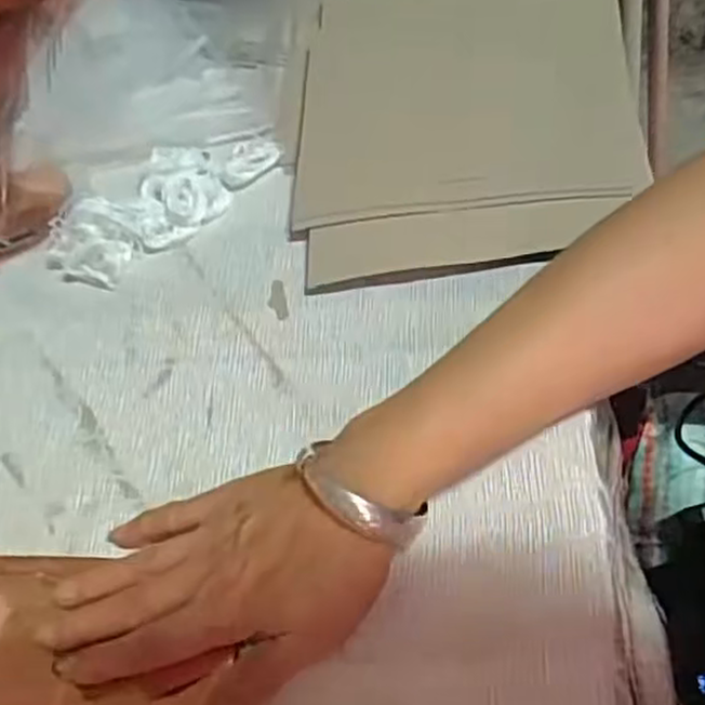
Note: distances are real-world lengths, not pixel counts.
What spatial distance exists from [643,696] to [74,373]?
1.131 ft

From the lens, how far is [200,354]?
44.5 cm

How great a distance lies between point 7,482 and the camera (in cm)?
42.4

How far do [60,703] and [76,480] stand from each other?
0.113 m

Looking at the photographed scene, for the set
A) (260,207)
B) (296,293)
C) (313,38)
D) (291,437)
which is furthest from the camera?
(313,38)

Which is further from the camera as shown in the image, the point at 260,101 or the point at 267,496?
the point at 260,101

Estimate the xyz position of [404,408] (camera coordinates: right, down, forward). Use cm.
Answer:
(2.3, 2.5, 34.1)

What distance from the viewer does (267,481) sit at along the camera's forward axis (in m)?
0.357

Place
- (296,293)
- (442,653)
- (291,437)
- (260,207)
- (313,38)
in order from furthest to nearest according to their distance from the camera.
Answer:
(313,38) → (260,207) → (296,293) → (291,437) → (442,653)

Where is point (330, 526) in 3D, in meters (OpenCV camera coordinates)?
(-0.008, 0.072, 0.322)

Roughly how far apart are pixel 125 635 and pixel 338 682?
9.7 centimetres

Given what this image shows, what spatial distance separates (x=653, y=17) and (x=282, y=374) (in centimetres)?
54.7

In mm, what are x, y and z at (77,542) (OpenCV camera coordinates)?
(-132, 94, 393)

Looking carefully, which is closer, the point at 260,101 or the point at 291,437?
the point at 291,437

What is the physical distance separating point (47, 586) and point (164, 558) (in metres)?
0.060

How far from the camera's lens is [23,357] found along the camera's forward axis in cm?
46.7

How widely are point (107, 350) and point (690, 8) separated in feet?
4.988

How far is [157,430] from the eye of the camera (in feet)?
1.391

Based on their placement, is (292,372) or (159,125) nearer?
(292,372)

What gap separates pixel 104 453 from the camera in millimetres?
422

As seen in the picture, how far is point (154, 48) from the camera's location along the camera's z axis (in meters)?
0.568

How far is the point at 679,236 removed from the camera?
331 mm

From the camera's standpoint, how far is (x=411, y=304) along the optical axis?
0.432 meters
